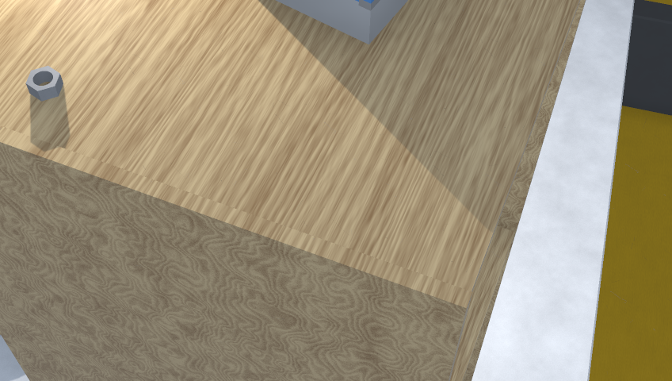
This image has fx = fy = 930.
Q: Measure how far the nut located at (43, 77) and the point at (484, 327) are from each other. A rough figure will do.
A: 51 centimeters
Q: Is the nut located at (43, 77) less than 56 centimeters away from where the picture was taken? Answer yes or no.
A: yes
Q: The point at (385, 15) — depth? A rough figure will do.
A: 42 centimeters
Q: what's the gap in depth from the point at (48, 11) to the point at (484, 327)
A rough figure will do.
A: 38 centimeters
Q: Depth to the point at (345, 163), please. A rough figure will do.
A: 38 centimeters
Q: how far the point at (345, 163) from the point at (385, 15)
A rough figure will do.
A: 8 centimeters
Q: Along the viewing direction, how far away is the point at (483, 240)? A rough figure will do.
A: 36 centimeters
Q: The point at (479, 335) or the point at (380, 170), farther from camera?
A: the point at (479, 335)
